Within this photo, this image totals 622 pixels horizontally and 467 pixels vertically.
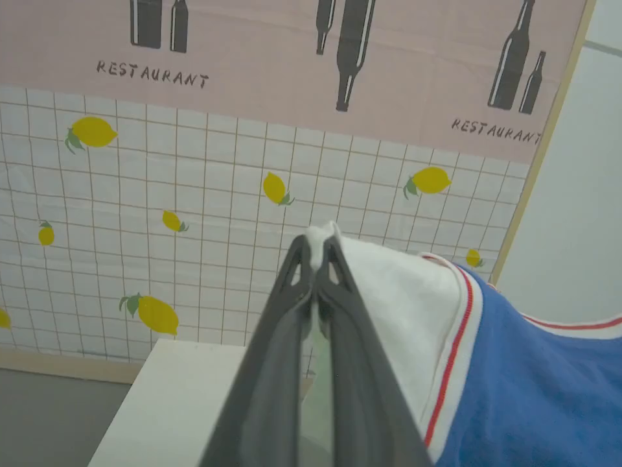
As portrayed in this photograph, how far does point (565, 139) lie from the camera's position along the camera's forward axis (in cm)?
68.2

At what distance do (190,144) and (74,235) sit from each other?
263 mm

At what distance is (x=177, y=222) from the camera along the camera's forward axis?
531 mm

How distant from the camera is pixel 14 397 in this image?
1.910ft

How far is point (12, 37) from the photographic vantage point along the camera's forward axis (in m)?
0.41

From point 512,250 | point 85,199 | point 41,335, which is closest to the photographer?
point 85,199

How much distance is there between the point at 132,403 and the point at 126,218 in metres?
0.29

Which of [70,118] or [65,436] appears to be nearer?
[70,118]

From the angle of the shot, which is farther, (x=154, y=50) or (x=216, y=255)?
(x=216, y=255)

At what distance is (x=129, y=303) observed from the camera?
58.2 cm

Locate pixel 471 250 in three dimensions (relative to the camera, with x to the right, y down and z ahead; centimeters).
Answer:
(29.0, 3.0, 58.7)

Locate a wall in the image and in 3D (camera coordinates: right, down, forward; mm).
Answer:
(82, 227), at (-388, -10, 523)

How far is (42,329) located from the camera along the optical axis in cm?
59.2

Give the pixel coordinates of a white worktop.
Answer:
(172,402)

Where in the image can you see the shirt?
(567, 390)

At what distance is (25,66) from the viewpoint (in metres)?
0.42

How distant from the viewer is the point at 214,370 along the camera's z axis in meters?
0.57

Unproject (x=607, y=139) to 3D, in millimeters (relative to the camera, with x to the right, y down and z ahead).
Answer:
(650, -207, 688)

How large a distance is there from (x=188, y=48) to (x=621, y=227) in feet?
3.37

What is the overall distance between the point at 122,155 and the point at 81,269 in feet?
0.74
